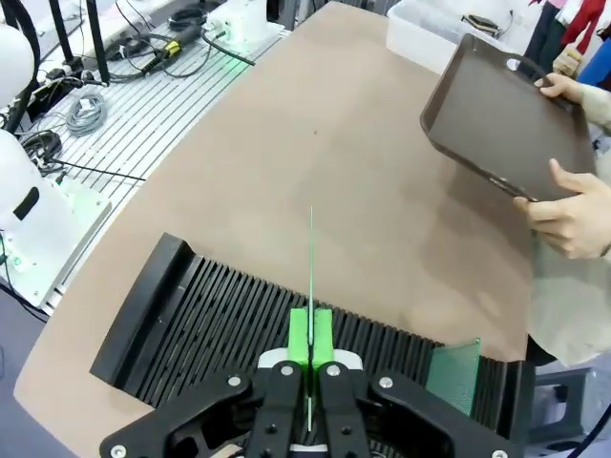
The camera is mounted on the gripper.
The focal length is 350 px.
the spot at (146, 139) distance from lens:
67.5cm
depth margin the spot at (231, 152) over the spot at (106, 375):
22.5cm
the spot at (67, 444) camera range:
26.9cm
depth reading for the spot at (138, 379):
30.7cm
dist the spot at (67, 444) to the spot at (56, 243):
35.3cm
